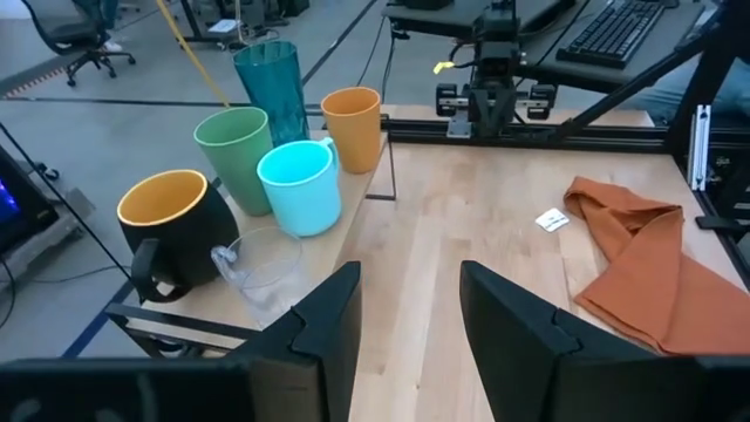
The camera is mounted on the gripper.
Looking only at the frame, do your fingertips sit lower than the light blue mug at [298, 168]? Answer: yes
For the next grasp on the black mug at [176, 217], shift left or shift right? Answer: left
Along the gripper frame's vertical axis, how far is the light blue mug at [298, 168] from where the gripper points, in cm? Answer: 4.8 cm down
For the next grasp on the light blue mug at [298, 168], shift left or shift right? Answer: left
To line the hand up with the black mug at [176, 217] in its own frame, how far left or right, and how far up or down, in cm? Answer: 19.7 cm left, 6.5 cm down
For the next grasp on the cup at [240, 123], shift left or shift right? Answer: left
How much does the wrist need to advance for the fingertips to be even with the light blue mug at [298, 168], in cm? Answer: 35.3 cm
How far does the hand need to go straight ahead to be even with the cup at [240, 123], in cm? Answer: 37.3 cm
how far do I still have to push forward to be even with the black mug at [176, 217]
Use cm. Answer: 22.9 cm
